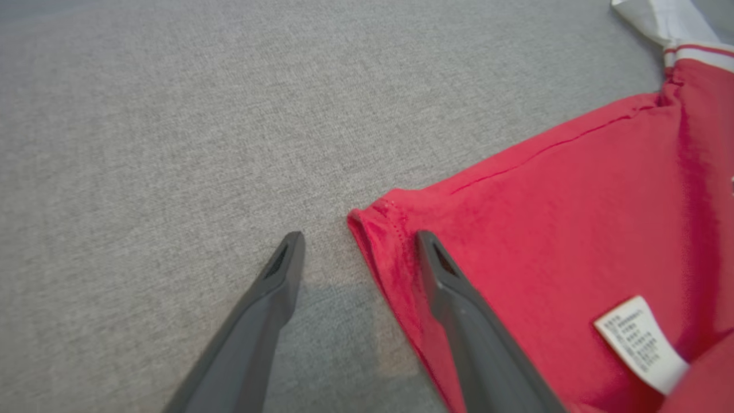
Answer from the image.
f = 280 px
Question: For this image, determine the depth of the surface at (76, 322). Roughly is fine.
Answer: 8 cm

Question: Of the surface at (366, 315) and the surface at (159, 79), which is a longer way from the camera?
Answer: the surface at (159, 79)

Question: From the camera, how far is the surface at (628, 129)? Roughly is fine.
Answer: 15 cm

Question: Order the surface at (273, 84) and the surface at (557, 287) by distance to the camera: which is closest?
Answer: the surface at (557, 287)

